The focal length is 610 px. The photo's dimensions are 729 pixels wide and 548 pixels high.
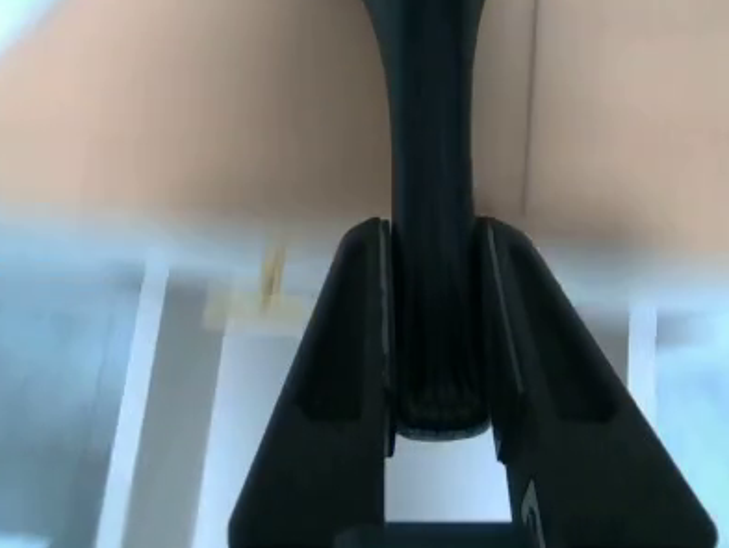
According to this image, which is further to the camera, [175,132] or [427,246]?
[175,132]

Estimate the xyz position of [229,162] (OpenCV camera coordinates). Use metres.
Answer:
(-0.036, -0.029, 0.160)

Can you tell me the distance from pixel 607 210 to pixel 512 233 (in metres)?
0.04

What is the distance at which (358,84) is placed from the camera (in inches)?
6.39

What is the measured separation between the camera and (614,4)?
16.1 centimetres

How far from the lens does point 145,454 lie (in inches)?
16.74

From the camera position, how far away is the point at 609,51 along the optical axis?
0.519ft

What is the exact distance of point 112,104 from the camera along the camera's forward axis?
0.544 ft

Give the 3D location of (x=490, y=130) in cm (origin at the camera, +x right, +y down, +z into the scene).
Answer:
(3.3, -3.8, 15.7)

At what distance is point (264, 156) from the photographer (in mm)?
160

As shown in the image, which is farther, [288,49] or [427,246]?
[288,49]

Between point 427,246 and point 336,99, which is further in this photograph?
point 336,99

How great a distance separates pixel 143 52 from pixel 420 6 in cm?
7.9

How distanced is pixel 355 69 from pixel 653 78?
0.261ft

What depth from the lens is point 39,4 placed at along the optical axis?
170mm

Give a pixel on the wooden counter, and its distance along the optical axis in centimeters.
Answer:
(670, 88), 15.4 centimeters

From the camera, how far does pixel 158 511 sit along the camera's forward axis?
0.46 metres

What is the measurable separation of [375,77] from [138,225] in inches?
2.91
